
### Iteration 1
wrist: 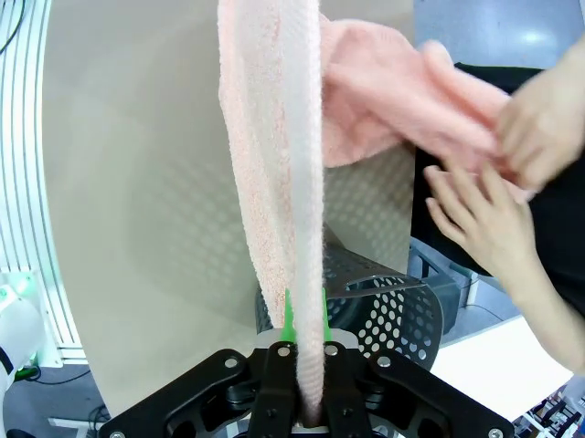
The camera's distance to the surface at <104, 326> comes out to 464 mm.
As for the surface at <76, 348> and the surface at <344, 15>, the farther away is the surface at <76, 348>.

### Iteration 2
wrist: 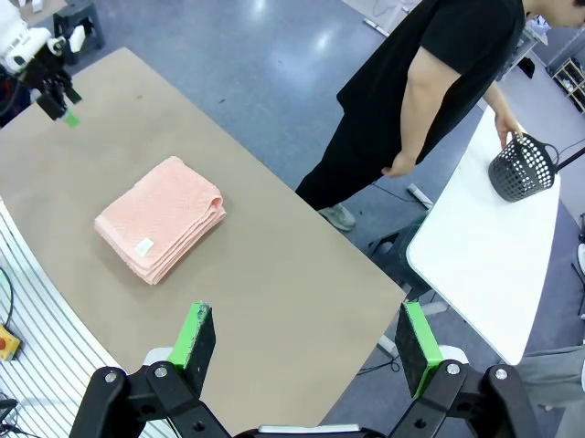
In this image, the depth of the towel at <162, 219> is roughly 684 mm.
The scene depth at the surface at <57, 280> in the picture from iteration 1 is 550 mm.
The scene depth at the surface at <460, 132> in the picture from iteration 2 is 2602 mm.
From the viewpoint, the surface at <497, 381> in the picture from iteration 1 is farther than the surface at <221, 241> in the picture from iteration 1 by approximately 340 mm.
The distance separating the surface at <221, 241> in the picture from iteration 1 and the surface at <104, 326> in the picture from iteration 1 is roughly 248 mm.
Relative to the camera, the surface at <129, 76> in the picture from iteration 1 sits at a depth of 390 mm.
